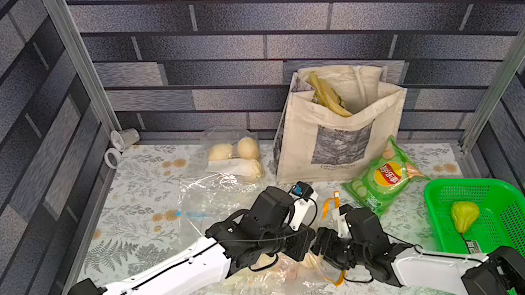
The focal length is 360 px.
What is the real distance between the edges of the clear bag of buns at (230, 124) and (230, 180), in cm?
23.2
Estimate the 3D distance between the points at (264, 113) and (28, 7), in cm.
66.2
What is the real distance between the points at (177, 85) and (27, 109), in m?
0.411
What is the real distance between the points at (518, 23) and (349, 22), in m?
0.439
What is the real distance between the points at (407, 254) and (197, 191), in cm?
62.5
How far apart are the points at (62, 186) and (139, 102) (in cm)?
35.6
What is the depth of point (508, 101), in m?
1.072
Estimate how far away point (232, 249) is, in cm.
57.0
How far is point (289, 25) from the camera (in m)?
0.968
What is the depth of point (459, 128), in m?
1.244
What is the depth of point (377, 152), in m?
1.053
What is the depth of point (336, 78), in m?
1.083
